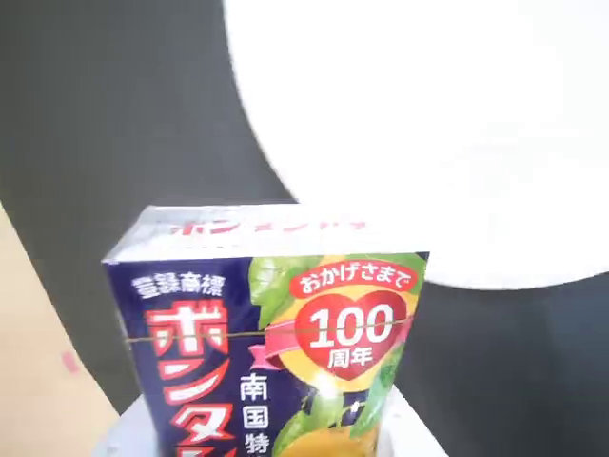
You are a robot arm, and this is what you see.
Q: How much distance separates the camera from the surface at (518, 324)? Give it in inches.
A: 7.1 inches
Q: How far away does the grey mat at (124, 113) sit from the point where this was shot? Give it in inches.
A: 6.6 inches
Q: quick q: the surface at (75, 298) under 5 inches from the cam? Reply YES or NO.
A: NO
